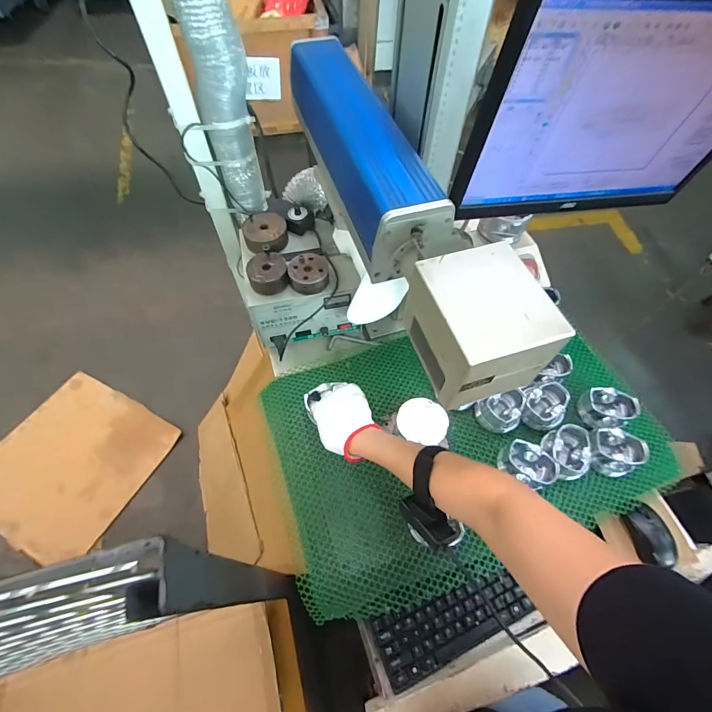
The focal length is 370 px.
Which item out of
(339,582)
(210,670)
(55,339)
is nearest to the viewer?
(339,582)

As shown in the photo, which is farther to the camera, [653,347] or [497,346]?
[653,347]

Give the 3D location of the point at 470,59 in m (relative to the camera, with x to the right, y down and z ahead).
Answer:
(0.126, -0.326, 0.408)

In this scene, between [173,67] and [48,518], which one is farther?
[48,518]

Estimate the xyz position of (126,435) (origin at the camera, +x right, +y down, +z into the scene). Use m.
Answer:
(-0.873, 0.303, 1.408)

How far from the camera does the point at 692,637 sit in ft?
0.72

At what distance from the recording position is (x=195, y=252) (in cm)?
174.1

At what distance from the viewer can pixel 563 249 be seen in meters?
2.06

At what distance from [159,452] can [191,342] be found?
519 millimetres

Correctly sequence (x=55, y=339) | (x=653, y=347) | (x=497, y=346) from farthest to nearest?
(x=653, y=347)
(x=55, y=339)
(x=497, y=346)

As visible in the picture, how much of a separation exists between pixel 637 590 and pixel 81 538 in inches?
60.97

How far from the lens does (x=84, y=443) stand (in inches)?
54.69

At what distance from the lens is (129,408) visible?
4.800 feet

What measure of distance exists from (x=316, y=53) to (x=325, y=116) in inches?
5.91

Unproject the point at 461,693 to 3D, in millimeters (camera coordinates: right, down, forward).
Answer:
(154, 496, 544)

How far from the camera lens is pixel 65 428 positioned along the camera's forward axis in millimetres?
1410

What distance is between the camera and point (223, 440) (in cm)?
118.8

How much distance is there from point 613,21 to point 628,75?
0.297 feet

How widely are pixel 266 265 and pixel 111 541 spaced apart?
3.874 feet

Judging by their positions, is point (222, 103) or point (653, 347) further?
point (653, 347)

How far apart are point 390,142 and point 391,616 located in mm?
692

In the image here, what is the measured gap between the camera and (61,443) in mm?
1378

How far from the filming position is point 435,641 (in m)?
0.58
